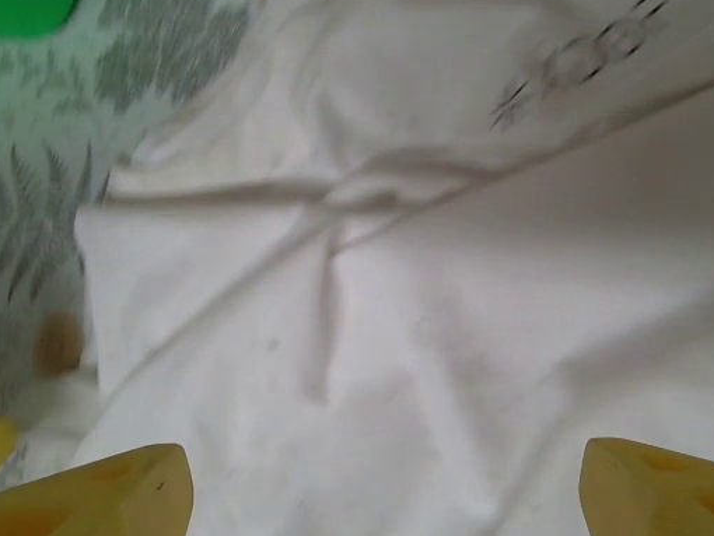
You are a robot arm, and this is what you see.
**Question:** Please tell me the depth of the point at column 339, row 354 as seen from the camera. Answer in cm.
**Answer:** 23.2 centimeters

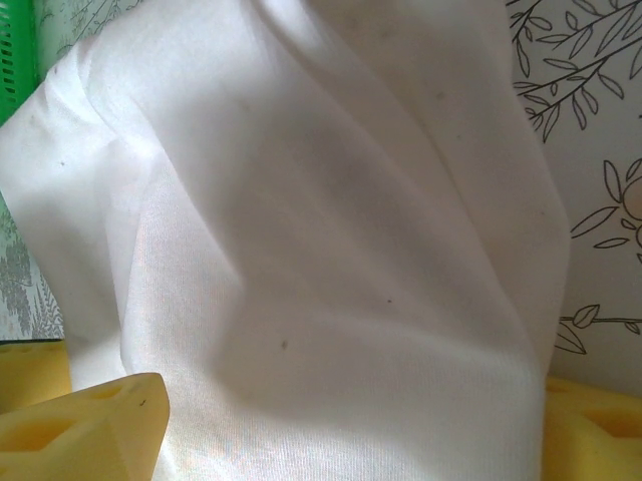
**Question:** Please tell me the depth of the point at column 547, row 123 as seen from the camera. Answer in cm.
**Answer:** 8.5 centimeters

